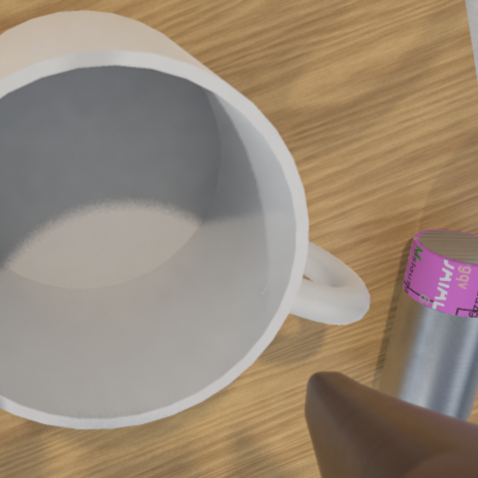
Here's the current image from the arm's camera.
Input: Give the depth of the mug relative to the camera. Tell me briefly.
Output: It's about 0.240 meters away.
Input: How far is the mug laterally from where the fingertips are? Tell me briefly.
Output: Maybe 0.011 meters to the left.
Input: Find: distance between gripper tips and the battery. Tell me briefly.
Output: Estimated at 0.148 meters.
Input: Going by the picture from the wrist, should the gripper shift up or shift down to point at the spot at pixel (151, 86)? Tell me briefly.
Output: Looks like up.
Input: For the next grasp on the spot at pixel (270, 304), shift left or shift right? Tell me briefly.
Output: My answer: right.
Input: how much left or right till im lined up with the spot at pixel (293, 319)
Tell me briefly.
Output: 0.055 meters to the right, approximately.
